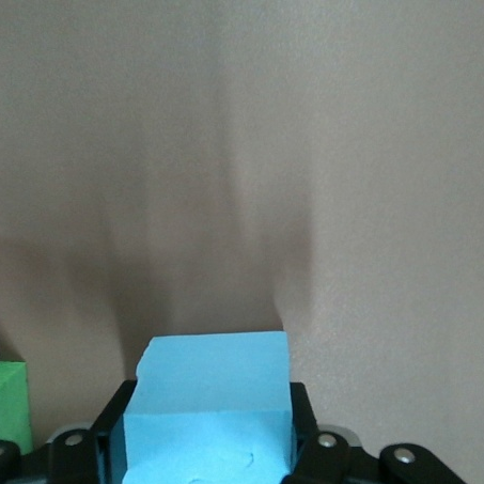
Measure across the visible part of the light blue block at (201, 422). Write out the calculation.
True span ≈ 5.1 cm
Edges: (125, 422), (291, 422)
Span in pixels = 291 − 125 = 166 px
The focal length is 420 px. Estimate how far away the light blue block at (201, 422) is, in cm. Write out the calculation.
Distance from the camera = focal length × true span ÷ span in pixels = 420 × 5.1 ÷ 166 = 12.9 cm
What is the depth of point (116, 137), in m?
0.168
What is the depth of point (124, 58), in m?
0.162
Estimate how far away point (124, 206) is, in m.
0.173
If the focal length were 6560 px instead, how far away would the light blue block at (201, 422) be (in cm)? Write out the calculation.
Distance from the camera = focal length × true span ÷ span in pixels = 6560 × 5.1 ÷ 166 = 201.5 cm
